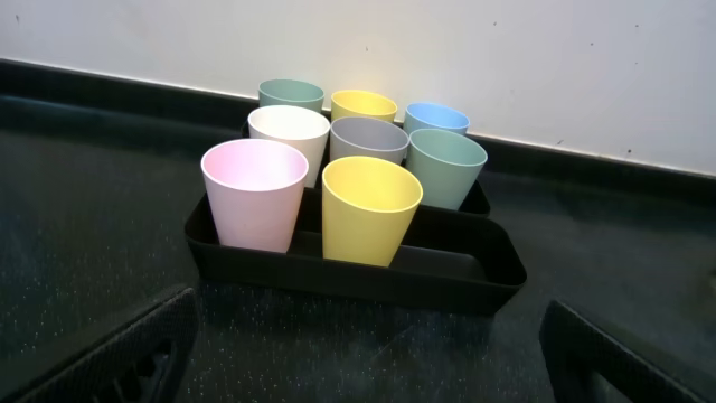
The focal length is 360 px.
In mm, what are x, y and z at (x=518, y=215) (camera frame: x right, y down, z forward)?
(208, 16, 450)

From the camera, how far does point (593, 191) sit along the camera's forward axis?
548 mm

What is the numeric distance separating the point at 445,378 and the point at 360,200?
0.509ft

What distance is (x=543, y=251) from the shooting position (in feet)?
1.30

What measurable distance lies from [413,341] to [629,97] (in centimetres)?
48.4

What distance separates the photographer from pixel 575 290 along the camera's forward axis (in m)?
0.35

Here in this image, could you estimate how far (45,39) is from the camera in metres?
0.48

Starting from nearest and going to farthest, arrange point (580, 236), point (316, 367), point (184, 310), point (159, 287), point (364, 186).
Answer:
point (184, 310), point (316, 367), point (159, 287), point (364, 186), point (580, 236)

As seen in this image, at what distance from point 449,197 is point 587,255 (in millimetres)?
183

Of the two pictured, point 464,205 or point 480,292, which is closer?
point 480,292

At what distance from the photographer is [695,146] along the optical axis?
21.12 inches

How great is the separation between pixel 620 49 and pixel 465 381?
1.572ft

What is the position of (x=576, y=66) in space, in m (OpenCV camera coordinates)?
(0.304, -0.183, 0.484)

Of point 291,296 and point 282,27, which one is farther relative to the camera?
point 282,27

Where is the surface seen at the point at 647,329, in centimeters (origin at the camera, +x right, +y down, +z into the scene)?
(26.5, 11.4, 32.2)

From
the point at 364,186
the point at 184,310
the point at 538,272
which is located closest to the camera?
the point at 184,310

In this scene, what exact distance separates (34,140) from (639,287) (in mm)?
683

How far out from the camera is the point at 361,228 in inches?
10.27

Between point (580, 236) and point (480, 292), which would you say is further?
point (580, 236)

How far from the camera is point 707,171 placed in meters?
0.56

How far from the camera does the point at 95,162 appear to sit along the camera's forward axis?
1.301ft

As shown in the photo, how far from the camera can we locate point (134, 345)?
7.1cm

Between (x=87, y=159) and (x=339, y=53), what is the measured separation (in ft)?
1.07
